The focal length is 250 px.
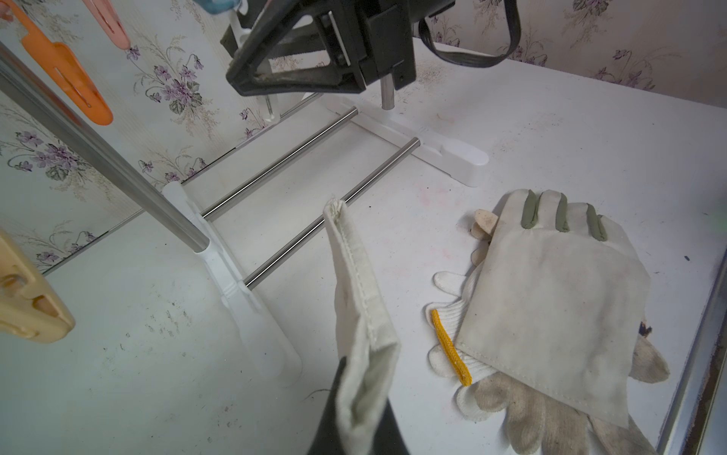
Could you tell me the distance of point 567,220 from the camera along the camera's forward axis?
31.7 centimetres

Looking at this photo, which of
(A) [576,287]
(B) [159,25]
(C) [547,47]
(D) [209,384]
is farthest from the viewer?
(C) [547,47]

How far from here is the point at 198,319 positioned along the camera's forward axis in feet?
1.139

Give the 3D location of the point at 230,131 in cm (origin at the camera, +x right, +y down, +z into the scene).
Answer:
(-28.9, -19.5, 57.5)

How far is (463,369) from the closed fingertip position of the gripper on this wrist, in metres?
0.203

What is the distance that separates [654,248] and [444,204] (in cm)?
25.1

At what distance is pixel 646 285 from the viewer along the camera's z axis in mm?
240

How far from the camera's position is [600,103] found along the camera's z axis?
47.0 centimetres

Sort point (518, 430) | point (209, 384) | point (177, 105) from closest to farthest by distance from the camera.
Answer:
1. point (518, 430)
2. point (209, 384)
3. point (177, 105)

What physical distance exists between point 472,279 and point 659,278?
0.210 metres

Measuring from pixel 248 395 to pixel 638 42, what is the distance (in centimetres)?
87.3

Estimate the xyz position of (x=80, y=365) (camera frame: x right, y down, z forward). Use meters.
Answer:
(-0.367, 0.174, 0.334)

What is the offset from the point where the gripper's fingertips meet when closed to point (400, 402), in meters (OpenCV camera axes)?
(0.043, 0.121, 0.168)

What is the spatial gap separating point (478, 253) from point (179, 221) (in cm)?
36.6

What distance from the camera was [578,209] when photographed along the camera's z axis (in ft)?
1.094

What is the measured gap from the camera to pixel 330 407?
0.230ft

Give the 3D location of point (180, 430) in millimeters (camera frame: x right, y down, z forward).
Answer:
(-194, 210, 277)

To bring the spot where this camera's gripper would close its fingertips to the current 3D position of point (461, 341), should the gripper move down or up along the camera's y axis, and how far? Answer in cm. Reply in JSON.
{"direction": "down", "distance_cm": 6.3}

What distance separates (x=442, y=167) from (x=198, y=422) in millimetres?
453

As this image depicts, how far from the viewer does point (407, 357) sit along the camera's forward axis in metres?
0.285

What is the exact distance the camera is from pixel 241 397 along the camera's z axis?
11.27 inches

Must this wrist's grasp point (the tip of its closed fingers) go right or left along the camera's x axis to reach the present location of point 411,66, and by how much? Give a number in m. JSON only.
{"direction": "right", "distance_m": 0.029}

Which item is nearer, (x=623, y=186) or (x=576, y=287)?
(x=576, y=287)

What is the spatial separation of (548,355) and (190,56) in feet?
2.219

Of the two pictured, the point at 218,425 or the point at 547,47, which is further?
the point at 547,47

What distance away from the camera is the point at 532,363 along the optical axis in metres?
0.237

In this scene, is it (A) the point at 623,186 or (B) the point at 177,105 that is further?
(B) the point at 177,105
